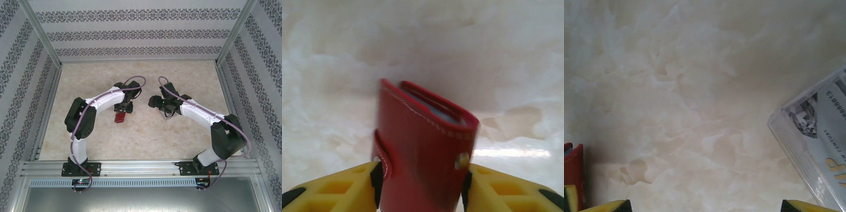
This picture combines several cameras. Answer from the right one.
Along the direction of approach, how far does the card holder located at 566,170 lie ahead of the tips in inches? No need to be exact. 4 in
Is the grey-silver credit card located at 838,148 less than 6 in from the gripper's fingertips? yes
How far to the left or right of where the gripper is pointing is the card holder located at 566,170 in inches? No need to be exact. left: 5 in
